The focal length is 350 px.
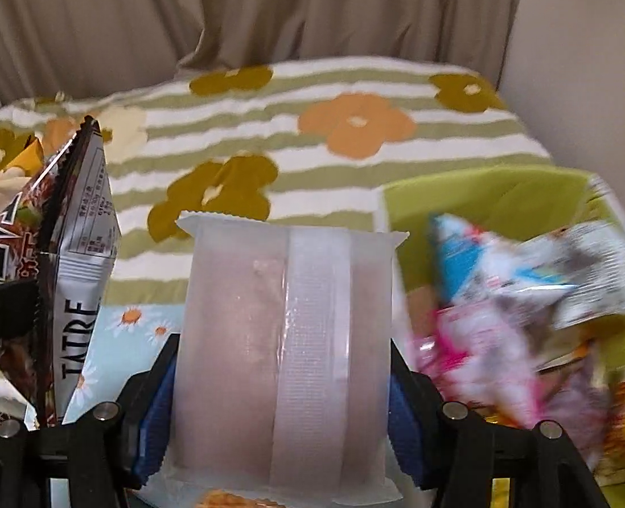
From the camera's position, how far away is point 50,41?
3.074 feet

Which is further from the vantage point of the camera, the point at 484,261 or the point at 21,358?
the point at 484,261

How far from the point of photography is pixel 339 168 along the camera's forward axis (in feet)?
2.47

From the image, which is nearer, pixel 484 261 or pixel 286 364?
pixel 286 364

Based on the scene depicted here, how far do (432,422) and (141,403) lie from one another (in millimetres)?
73

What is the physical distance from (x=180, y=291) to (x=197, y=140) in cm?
46.8

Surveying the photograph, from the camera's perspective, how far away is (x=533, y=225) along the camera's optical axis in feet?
1.06

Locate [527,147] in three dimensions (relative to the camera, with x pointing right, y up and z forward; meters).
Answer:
(0.567, 0.273, 0.757)

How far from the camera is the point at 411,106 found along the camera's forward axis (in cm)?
88.6

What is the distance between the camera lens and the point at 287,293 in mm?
100

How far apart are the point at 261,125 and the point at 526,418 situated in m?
0.86

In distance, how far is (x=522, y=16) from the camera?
842 mm

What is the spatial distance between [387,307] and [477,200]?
0.24 metres

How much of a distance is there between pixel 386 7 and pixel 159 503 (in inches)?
55.99

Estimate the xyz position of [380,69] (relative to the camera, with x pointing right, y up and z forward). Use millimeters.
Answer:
(229, 587, 995)

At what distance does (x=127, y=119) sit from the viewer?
89.7 cm

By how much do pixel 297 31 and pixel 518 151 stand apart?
880mm

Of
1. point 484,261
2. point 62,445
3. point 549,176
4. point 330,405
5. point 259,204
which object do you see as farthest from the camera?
point 259,204

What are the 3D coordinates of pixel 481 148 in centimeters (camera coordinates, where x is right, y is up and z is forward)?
(42.5, 25.8, 76.8)

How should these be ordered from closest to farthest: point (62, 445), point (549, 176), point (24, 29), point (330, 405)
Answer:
point (62, 445) < point (330, 405) < point (549, 176) < point (24, 29)

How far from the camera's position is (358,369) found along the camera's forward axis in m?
0.09

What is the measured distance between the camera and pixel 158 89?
3.287 ft
